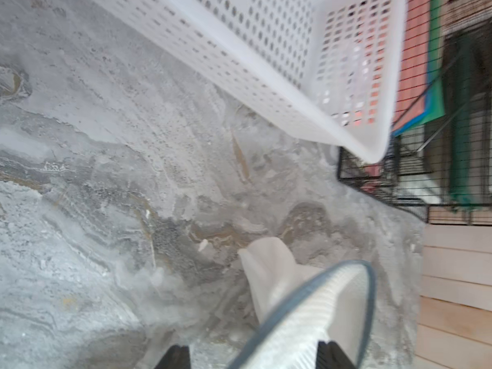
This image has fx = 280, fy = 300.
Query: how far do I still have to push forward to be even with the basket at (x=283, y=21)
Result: Something like 31.5 cm.
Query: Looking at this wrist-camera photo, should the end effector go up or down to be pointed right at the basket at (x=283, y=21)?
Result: Up, toward the basket at (x=283, y=21).
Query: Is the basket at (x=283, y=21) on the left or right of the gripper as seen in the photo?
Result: I'd say right.
